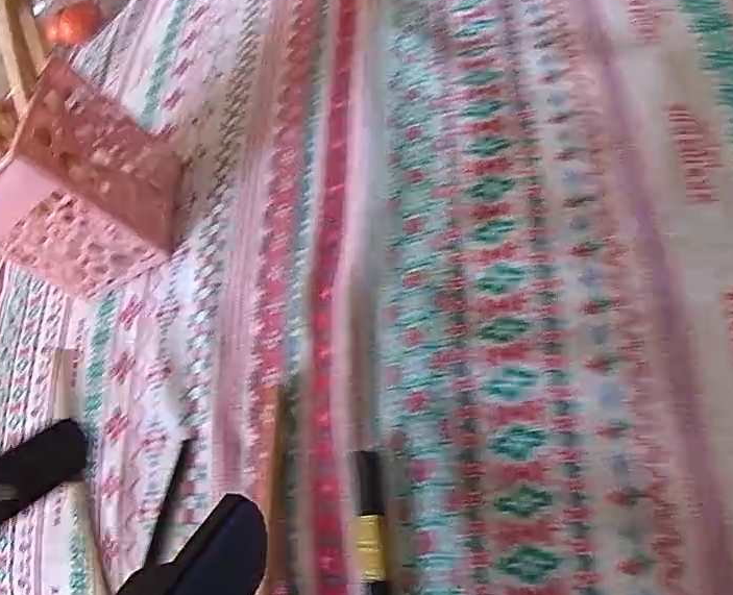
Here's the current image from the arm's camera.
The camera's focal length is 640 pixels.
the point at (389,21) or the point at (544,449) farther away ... the point at (389,21)
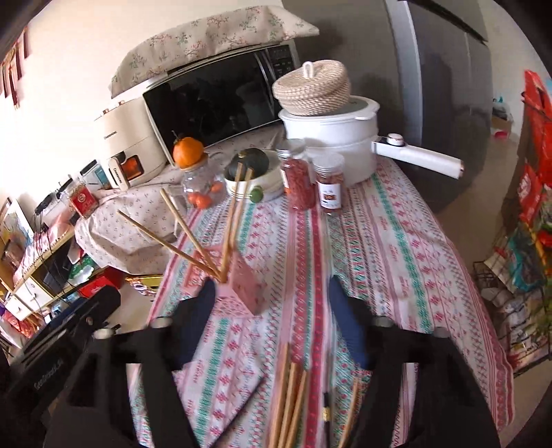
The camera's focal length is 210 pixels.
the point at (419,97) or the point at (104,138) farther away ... the point at (104,138)
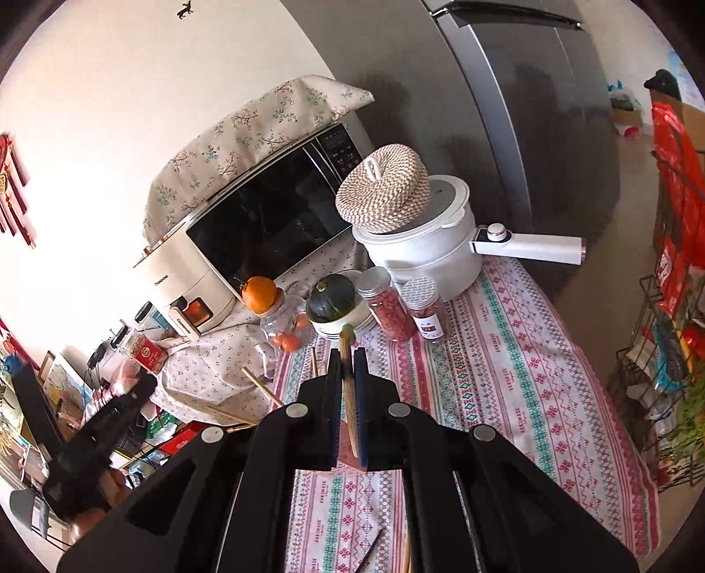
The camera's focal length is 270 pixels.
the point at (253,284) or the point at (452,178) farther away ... the point at (253,284)
